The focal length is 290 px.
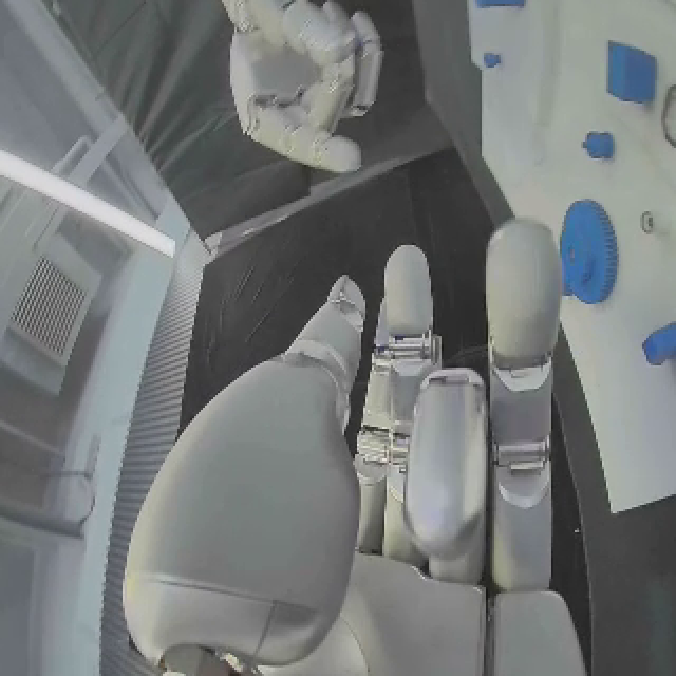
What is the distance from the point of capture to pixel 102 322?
1.962m

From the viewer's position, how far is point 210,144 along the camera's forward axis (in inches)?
47.83

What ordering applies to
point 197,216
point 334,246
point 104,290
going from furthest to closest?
point 104,290, point 197,216, point 334,246

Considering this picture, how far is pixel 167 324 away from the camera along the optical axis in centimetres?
154.9

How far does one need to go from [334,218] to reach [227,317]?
60.1 cm

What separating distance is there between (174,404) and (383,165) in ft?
4.492

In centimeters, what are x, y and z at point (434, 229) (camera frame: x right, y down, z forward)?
(34.7, -32.4, 100.2)

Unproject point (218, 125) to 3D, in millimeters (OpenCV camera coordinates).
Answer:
(-543, -807, 1165)

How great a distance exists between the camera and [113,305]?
6.664 ft

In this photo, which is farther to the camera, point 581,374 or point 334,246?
point 334,246

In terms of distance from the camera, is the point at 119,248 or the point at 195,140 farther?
the point at 119,248

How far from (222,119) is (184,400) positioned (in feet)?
3.441

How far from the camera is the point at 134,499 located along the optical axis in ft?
3.578

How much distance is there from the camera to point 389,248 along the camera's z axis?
104.3 centimetres

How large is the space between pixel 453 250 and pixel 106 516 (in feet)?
6.247

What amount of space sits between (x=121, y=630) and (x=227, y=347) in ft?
3.908

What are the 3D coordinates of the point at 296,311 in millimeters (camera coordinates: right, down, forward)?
(-157, -82, 1095)

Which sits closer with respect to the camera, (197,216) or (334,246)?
(334,246)

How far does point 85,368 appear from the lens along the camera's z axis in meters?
1.766

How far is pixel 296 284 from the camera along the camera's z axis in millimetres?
1160

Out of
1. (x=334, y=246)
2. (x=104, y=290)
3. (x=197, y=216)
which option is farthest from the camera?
(x=104, y=290)

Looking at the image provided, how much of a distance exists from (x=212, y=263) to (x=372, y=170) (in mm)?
947

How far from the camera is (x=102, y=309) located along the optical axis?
202.6cm
